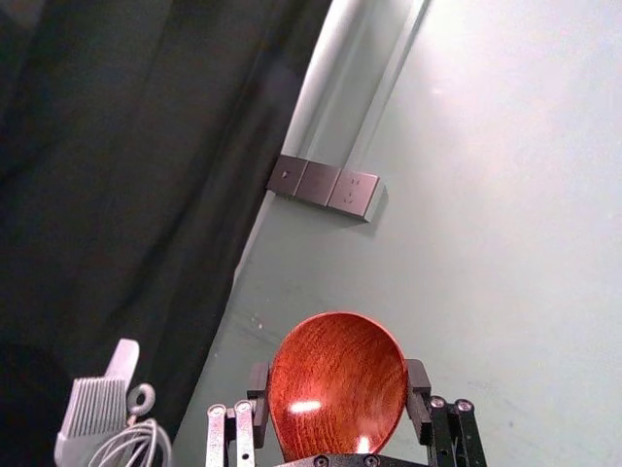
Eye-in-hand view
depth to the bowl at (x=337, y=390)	6.3 inches
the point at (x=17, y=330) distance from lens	27.0 inches
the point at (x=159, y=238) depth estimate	30.8 inches
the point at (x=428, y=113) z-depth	29.0 inches
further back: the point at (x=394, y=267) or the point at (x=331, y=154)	the point at (x=331, y=154)
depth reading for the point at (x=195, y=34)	28.8 inches
